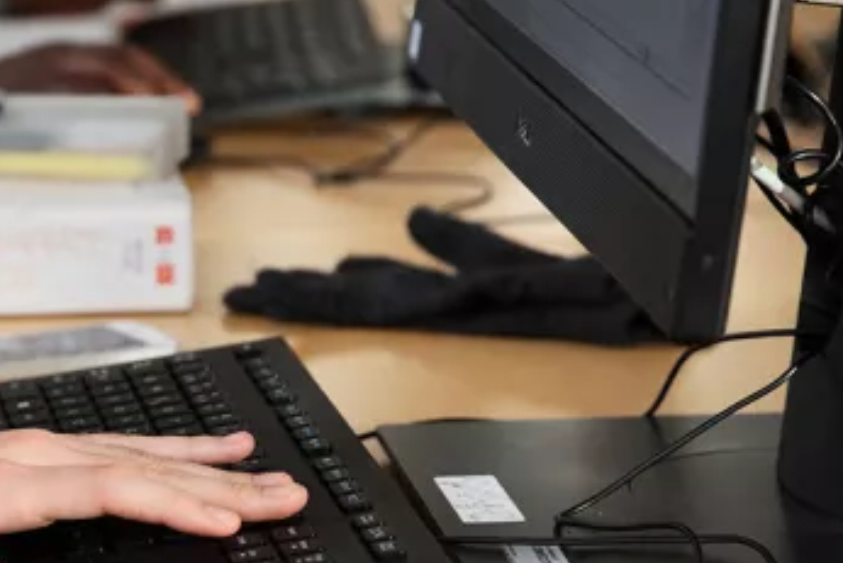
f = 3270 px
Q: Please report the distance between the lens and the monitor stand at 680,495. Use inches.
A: 47.3 inches
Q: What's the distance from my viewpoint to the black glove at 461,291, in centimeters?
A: 140.4 centimeters
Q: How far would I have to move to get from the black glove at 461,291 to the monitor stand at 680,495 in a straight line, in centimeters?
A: 22.7 centimeters
